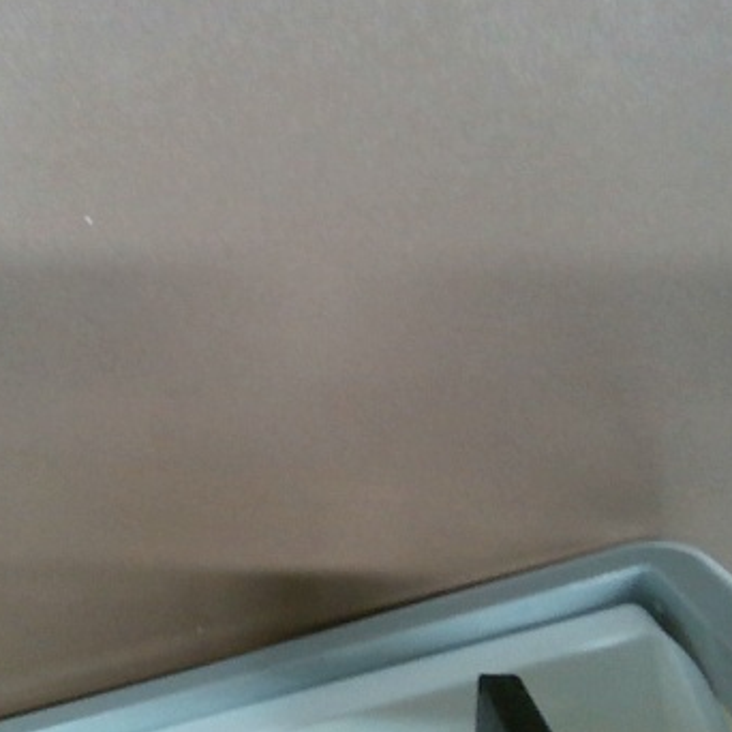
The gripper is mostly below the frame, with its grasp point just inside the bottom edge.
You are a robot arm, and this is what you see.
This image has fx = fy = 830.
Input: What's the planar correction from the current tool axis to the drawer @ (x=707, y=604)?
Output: 102 mm right and 19 mm up should do it.
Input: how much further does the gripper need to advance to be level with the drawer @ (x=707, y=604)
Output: About 16 mm, forward only.
